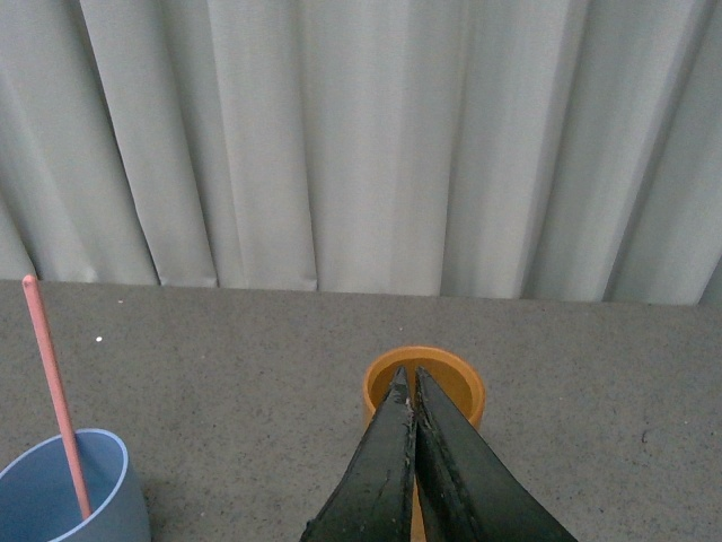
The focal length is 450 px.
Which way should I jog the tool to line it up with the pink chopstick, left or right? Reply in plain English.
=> In this image, the pink chopstick sits on the gripper's left.
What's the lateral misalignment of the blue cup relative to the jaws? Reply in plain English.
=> The lateral move that lines the hand up with the blue cup is 21.8 cm left.
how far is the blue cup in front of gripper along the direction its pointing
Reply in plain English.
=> Counting only the direction the gripper points, the blue cup is ahead of the jaw tips by 10.1 cm.
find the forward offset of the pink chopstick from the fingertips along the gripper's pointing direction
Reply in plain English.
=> Along where the gripper points, the separation between its tips and the pink chopstick is 15.2 cm.
